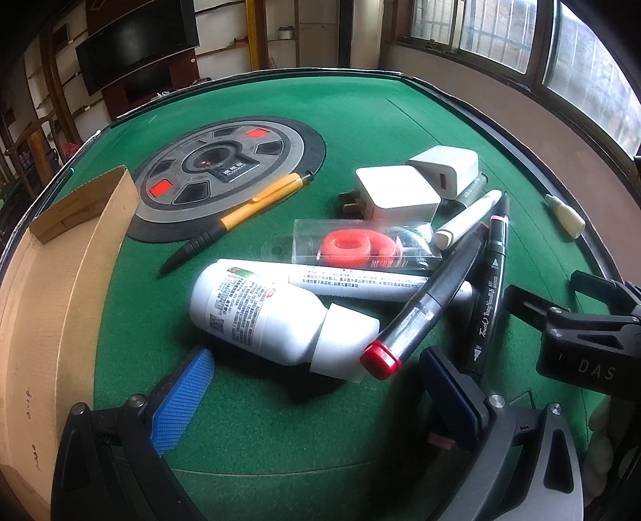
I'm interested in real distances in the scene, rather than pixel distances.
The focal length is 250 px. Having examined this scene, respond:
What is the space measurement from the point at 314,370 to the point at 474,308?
0.088 metres

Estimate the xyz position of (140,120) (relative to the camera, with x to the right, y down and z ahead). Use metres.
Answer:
(-0.409, -0.364, 0.372)

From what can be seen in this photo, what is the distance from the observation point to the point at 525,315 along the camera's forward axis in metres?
0.100

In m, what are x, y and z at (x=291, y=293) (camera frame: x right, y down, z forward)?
(-0.009, 0.006, 0.093)

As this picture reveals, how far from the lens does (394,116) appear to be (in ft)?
0.919

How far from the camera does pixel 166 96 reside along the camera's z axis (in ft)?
1.406

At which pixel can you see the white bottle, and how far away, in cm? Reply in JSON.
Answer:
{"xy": [257, 317], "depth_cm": 8.8}

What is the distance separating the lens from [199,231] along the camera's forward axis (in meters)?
0.157

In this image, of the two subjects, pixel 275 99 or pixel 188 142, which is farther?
pixel 275 99

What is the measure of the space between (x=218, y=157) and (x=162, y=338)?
184 mm

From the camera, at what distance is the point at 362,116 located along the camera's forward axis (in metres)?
0.272

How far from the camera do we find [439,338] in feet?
0.380

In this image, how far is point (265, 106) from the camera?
30.0 centimetres

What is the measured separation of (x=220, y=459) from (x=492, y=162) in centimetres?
37.7

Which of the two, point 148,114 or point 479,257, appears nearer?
point 479,257

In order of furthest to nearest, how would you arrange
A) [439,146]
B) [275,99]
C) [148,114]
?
[148,114] → [275,99] → [439,146]

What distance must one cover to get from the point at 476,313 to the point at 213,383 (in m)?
0.135

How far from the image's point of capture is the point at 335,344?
0.283ft
